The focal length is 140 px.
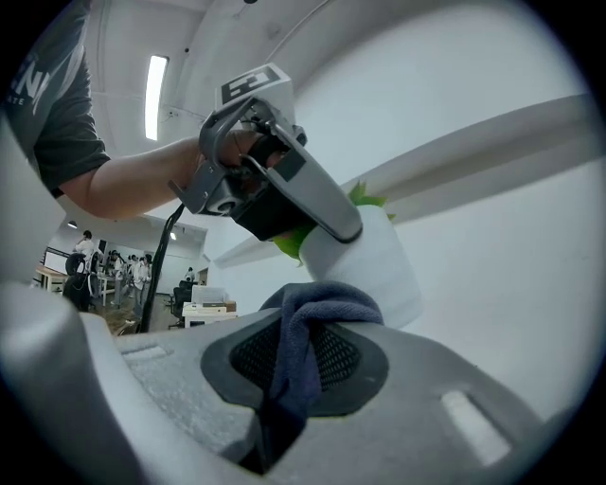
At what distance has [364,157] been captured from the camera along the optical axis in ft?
1.471

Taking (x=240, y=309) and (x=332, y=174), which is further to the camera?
(x=240, y=309)

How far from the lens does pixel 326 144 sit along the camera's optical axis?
619mm

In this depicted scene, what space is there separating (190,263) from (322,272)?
6580mm

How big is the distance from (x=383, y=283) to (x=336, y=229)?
0.061 meters

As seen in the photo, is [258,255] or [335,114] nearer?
[335,114]

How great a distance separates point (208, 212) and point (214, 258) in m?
2.546

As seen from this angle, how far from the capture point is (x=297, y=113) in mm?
974

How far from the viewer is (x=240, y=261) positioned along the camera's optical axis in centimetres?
160.4

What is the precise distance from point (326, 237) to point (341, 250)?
0.058ft

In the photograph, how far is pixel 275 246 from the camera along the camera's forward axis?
3.593 ft

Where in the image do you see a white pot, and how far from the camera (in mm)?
(365, 265), 112 mm

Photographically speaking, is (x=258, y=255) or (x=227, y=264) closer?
(x=258, y=255)

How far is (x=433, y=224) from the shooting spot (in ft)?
1.246

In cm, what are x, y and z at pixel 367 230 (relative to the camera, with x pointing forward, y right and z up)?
(11.8, 5.8, 0.8)

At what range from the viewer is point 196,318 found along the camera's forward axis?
3.624ft

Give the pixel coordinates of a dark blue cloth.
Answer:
[317, 317]

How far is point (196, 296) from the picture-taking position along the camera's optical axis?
1.464 meters

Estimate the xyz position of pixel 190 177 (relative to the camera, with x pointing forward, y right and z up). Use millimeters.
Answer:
(124, -119, 67)
